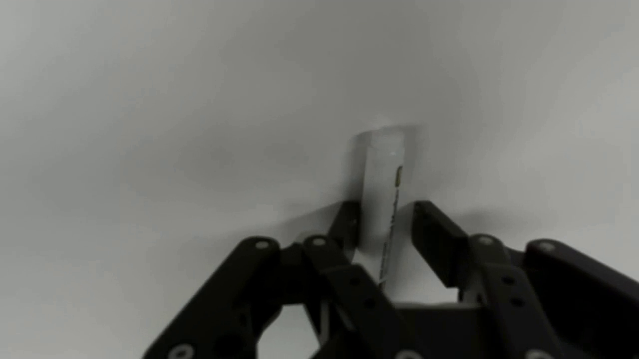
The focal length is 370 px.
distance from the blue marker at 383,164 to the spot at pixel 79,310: 16.1 centimetres
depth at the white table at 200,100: 14.3 centimetres
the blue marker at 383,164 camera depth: 14.6 centimetres
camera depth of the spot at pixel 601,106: 15.7 centimetres
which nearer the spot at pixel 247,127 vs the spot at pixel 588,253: the spot at pixel 247,127
